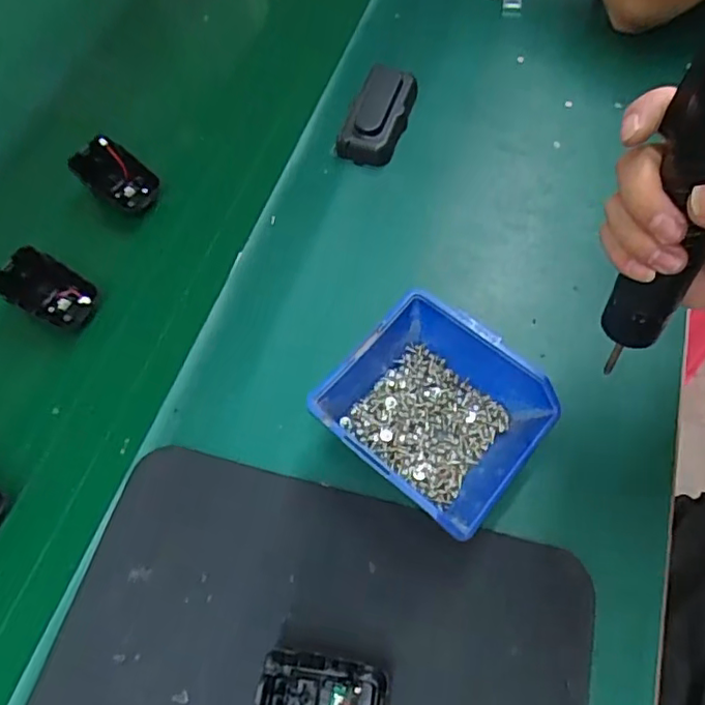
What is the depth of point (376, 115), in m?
0.537
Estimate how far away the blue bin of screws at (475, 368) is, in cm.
39.6
